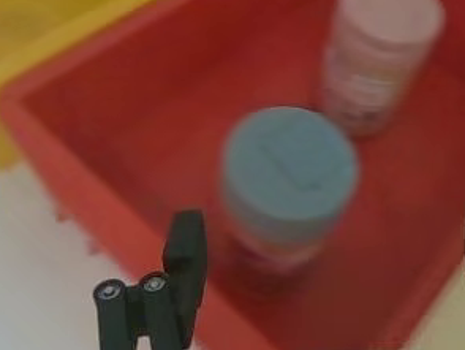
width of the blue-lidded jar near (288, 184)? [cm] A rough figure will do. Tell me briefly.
Something like 5 cm.

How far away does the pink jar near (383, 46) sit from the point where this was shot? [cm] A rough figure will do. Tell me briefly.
The camera is 28 cm from the pink jar near (383, 46).

